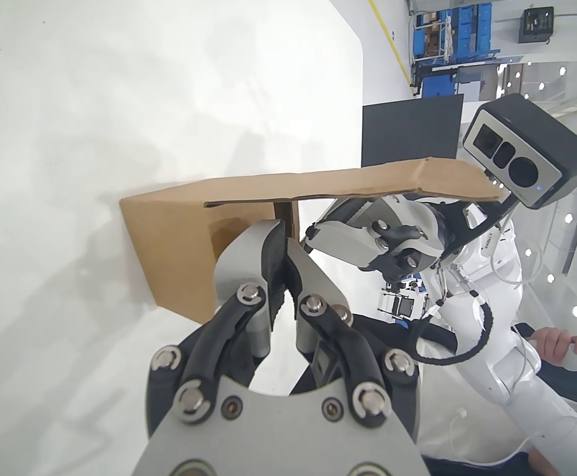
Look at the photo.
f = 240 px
[request] Please verify whether the lens is less than 10 m from the surface at (525, 59).
[reply] yep
[request] Which is nearest the camera out of the surface at (413, 181) and the surface at (197, 188)?
[reply] surface at (413, 181)
[request] Estimate the distance between the camera and the surface at (115, 273). Answer in meters. Round it. Just the number.
[reply] 0.14
[request] Nearer to camera: the surface at (400, 106), or the surface at (532, 171)?
[reply] surface at (532, 171)
